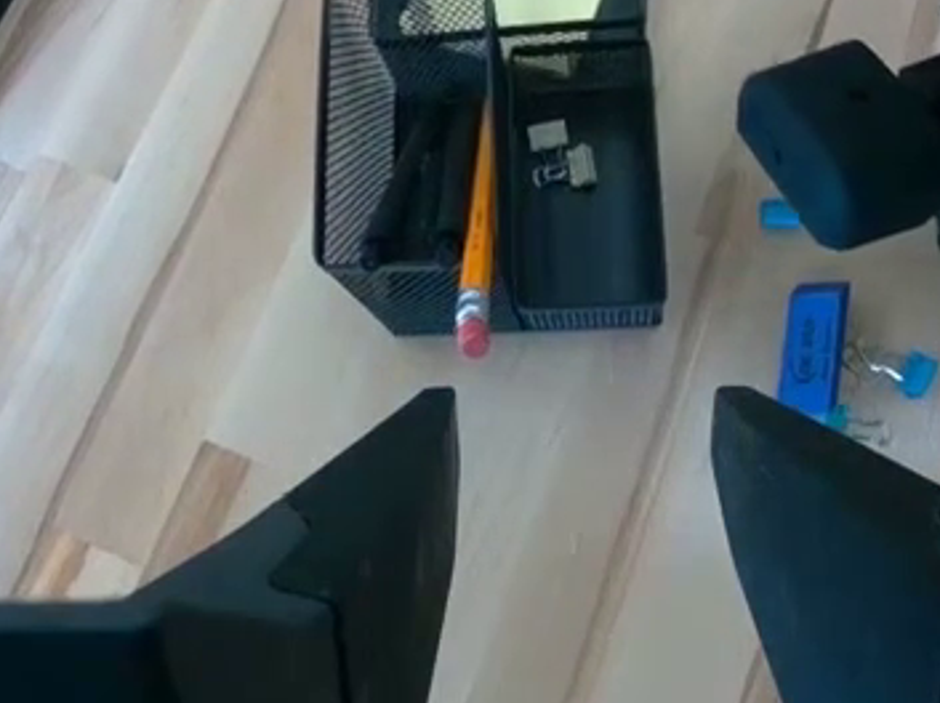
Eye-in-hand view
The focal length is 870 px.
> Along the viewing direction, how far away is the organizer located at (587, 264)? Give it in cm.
roughly 33.8 centimetres
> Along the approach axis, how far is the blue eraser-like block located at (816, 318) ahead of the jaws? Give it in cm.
roughly 19.2 centimetres
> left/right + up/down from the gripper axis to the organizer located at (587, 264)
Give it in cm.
right by 2.0 centimetres / down by 5.7 centimetres
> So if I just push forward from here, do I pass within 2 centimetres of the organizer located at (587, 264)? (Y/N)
N
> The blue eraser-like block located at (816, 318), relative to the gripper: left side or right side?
right
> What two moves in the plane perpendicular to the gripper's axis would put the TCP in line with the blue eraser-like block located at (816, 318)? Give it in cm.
right by 10.1 centimetres / down by 6.6 centimetres
